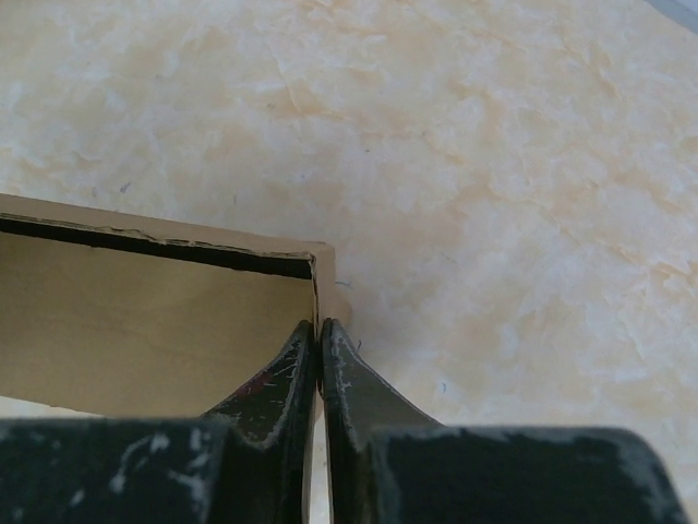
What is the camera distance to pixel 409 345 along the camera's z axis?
34.7cm

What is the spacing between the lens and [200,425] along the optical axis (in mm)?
33

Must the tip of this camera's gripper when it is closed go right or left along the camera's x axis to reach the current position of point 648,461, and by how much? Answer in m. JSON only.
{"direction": "right", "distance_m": 0.030}

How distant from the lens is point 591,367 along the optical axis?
0.342 metres

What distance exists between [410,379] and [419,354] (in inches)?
0.75

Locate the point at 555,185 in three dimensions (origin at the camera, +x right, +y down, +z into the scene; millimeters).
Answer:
(158, -59, 366)

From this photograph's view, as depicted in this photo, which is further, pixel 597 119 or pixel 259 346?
pixel 597 119

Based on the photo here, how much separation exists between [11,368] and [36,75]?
0.320 metres

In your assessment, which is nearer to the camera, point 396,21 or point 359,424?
point 359,424

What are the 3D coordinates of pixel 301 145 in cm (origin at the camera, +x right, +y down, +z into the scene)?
(-3.8, -9.3, 37.6)

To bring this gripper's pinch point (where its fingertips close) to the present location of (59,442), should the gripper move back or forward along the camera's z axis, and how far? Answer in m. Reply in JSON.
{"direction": "back", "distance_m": 0.117}

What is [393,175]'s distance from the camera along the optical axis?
1.214 ft

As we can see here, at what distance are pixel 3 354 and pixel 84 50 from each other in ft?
1.039

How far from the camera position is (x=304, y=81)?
386 mm

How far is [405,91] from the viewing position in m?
0.382

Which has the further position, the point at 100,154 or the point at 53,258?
the point at 100,154

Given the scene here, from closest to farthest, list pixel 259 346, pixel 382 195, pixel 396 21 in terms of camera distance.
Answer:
pixel 259 346
pixel 382 195
pixel 396 21

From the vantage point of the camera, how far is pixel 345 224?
36.4cm

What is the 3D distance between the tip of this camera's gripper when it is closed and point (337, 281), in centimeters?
20.8

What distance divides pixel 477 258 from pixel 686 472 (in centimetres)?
20.3

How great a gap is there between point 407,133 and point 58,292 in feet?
0.903

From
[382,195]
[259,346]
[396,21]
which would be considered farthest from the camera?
[396,21]

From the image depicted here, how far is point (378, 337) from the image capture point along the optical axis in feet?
1.142

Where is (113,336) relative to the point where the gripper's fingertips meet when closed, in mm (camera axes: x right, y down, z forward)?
(-84, 8, 34)

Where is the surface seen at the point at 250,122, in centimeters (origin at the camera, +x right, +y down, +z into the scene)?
(-8.0, -11.3, 38.0)

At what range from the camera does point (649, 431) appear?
333 millimetres

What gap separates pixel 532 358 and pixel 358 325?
12.8cm
